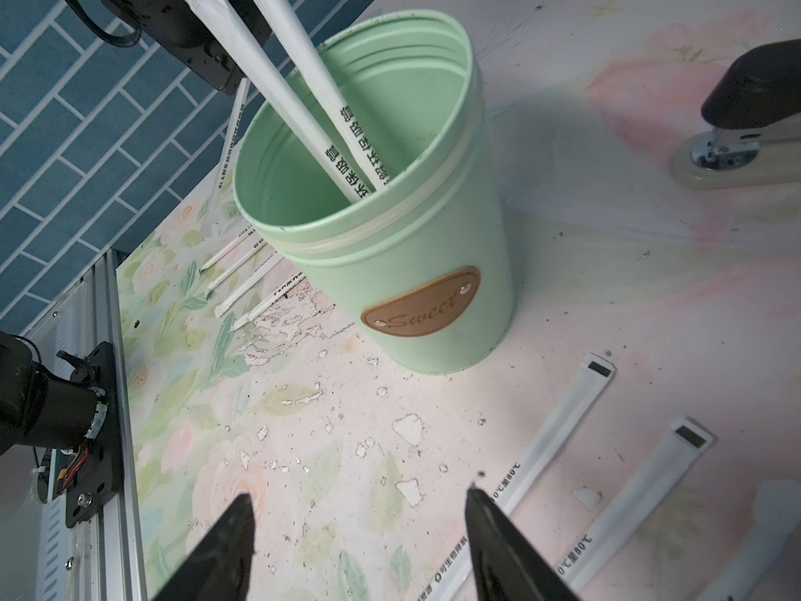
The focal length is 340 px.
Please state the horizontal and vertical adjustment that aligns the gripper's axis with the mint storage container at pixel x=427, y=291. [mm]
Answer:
It's 33 millimeters right and 29 millimeters up.
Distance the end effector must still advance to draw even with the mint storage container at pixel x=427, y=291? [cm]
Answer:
7.5 centimeters.
